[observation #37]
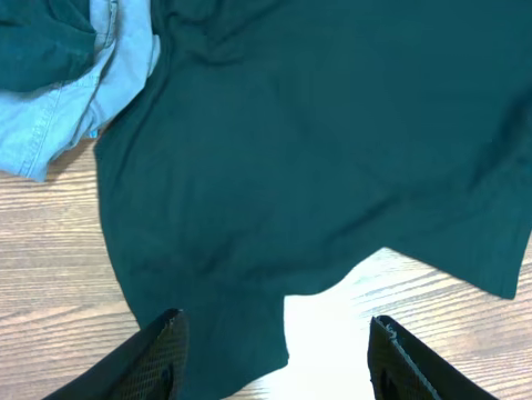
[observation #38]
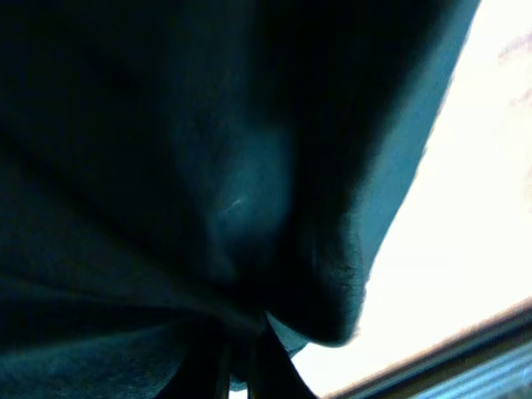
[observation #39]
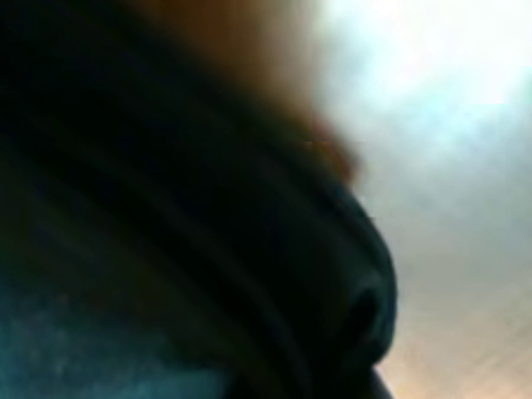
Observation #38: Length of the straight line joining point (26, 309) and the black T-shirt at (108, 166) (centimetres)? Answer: About 5.7 cm.
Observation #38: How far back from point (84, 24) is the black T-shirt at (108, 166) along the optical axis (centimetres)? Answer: Looks like 2.1 cm.
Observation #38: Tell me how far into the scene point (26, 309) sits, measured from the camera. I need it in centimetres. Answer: About 11.1 cm from the camera.
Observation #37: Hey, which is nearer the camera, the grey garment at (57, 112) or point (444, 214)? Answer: The closer one is the grey garment at (57, 112).
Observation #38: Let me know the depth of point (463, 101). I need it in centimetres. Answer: Maybe 12.8 cm.
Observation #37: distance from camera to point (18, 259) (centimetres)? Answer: The camera is 43.9 cm from point (18, 259).
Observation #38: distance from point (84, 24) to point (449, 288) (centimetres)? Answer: 19.9 cm
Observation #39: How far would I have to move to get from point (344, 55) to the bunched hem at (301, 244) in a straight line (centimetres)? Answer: Straight line: 2.9 cm.
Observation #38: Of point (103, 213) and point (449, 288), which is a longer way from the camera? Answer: Point (449, 288) is further.
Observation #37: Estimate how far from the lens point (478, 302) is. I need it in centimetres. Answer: 46.6 cm or so.
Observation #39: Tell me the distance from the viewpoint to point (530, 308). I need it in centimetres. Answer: Roughly 11.6 cm.
